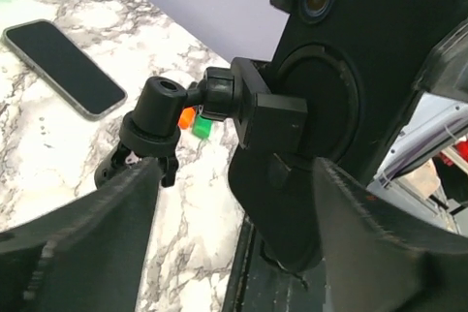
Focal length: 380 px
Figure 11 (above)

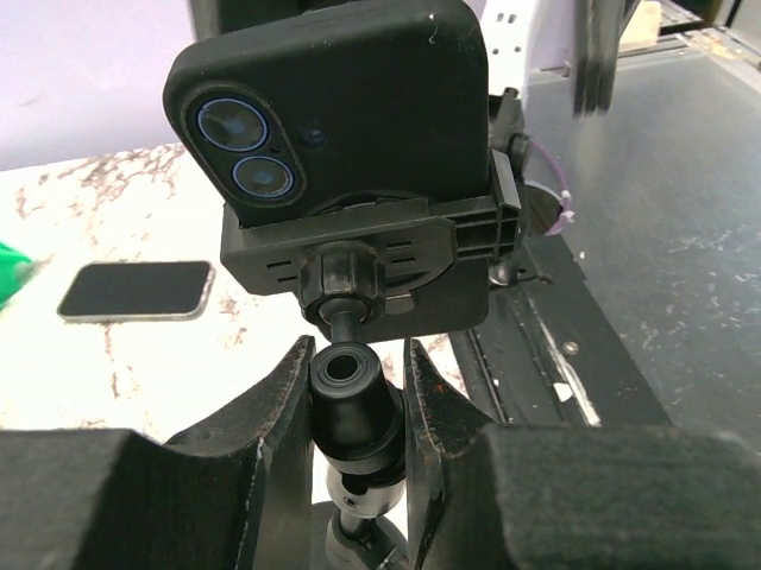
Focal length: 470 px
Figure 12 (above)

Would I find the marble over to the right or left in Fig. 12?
left
